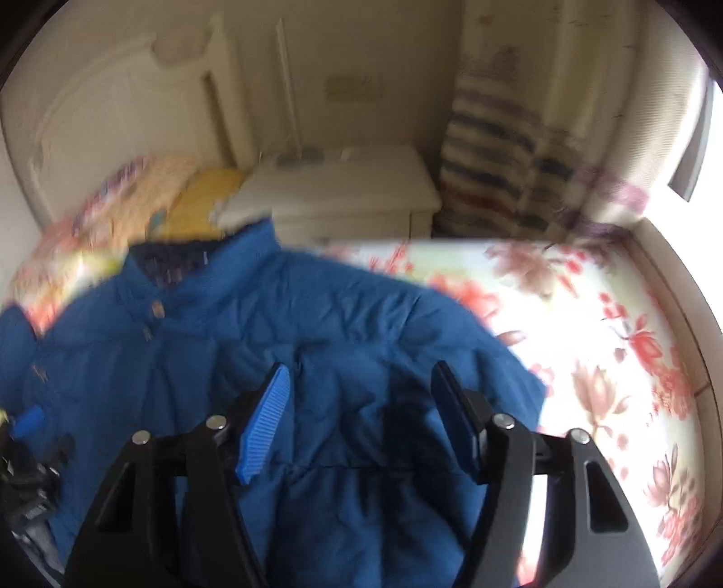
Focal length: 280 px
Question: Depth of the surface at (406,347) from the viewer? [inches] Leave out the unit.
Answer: 6.1

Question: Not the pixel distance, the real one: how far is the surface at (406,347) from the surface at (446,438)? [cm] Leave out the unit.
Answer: 5.8

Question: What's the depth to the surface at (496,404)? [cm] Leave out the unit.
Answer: 12.1

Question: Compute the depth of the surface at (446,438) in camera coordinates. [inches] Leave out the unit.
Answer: 4.4

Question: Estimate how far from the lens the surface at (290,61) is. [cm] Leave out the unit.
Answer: 60.0

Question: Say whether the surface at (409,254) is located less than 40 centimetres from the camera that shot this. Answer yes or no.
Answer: yes

